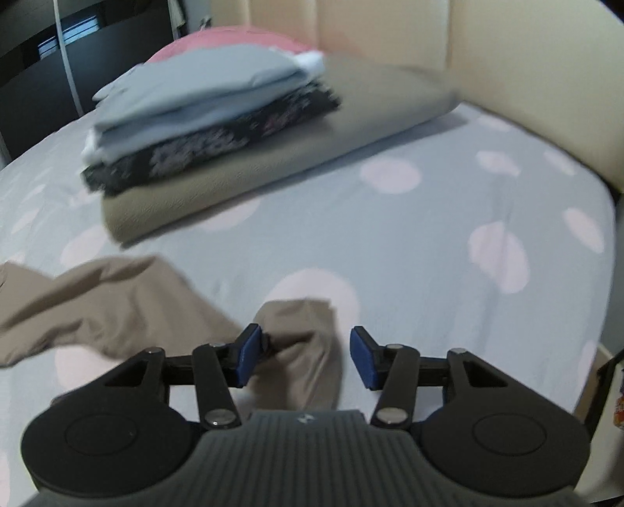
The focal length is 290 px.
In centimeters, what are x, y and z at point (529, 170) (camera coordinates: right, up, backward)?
(31.5, 13.2, -31.2)

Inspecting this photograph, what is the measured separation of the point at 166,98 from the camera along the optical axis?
20.6cm

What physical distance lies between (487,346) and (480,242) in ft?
0.331

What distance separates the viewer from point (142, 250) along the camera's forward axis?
243mm

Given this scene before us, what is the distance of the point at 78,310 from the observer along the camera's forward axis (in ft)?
0.609

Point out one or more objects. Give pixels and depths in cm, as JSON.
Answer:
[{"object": "cream headboard", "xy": [507, 78], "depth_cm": 40.8}, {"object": "sheet", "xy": [429, 254], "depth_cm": 21.8}]

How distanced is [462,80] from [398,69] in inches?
8.96

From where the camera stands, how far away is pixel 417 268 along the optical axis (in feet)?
0.685

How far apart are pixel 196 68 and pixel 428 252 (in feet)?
0.951

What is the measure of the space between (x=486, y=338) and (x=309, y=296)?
0.412ft

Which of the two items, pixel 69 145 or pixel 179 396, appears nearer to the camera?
pixel 179 396

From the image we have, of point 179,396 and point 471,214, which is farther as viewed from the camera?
point 471,214

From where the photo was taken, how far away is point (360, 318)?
18.4cm

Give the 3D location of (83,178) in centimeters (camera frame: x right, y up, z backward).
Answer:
(-22.8, 8.7, -22.5)

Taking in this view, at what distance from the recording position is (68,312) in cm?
18.5

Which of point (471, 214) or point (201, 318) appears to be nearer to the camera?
point (201, 318)

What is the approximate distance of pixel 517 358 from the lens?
14.9cm

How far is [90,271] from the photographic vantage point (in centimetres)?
20.5
